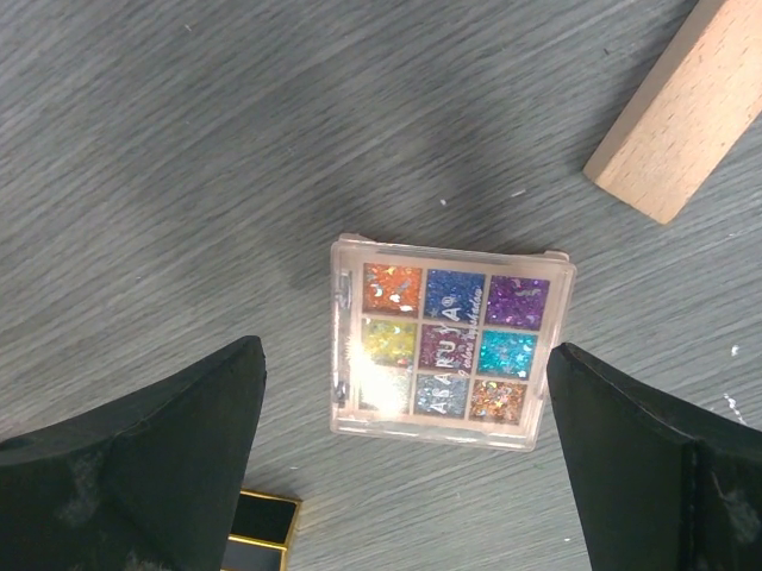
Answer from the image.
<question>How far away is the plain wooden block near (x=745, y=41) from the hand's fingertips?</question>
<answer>11.4 centimetres.</answer>
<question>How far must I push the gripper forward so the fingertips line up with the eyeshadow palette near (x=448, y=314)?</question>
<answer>1.6 centimetres.</answer>
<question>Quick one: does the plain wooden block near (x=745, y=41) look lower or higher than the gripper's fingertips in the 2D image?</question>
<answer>Higher.</answer>
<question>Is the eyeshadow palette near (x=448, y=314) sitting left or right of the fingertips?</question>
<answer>Right.</answer>
